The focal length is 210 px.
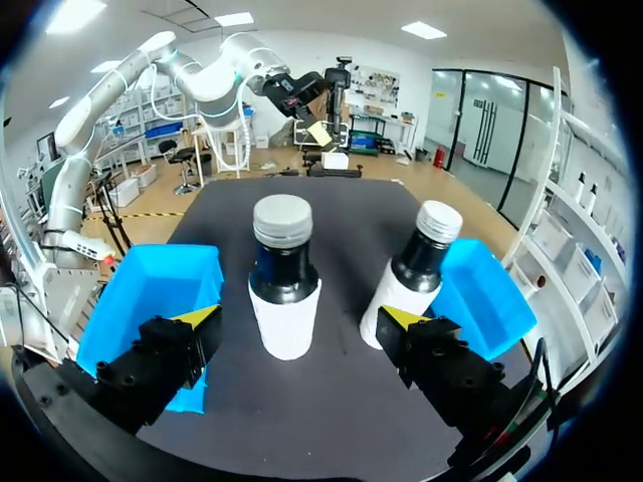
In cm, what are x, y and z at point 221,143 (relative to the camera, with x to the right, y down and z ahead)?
(-122.5, -128.1, 258.6)

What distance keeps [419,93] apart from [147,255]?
16.834 ft

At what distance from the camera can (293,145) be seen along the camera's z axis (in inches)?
147.66

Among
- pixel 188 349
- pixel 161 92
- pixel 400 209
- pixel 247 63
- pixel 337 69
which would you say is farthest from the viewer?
pixel 161 92

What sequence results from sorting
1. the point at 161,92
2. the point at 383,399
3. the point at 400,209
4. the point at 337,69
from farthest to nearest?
the point at 161,92, the point at 337,69, the point at 400,209, the point at 383,399

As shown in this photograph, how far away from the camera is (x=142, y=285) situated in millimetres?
277

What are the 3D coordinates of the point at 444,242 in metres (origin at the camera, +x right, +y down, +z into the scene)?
(0.110, 0.006, 0.149)

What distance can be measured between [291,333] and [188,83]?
552 millimetres

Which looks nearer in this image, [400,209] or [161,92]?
[400,209]

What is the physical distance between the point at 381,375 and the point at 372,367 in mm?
17

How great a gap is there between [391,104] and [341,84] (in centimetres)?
241.0

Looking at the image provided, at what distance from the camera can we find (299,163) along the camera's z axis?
3004 millimetres

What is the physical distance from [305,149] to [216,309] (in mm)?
3598

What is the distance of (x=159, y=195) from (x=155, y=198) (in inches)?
3.08

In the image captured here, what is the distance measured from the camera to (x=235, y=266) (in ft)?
1.161

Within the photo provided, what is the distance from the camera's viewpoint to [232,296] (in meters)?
0.303

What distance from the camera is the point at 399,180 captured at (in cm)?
281.1

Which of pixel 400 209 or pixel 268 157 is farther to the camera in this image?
pixel 268 157

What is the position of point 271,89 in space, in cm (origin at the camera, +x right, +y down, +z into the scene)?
(-7.3, -28.2, 33.8)

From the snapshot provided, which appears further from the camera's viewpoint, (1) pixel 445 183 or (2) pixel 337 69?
(1) pixel 445 183

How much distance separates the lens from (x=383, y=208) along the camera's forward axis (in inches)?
21.84

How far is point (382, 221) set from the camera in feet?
1.649

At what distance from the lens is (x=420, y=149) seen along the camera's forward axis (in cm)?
384.1
